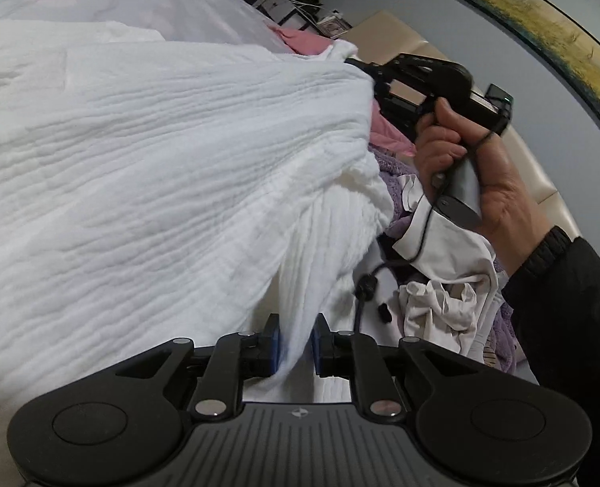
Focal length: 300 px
In terms of distance to the camera, which is greater: the surface at (473, 105) or the surface at (372, 306)? surface at (372, 306)
Depth reading at the surface at (510, 88), in meters? 0.885
How far is the surface at (392, 109) from the surface at (518, 361), in meters? 0.957
Which sits in front relative to the camera, the surface at (493, 142) or the surface at (392, 109)? surface at (493, 142)
Which is more close to camera, the surface at (518, 361) or the surface at (485, 154)? surface at (485, 154)
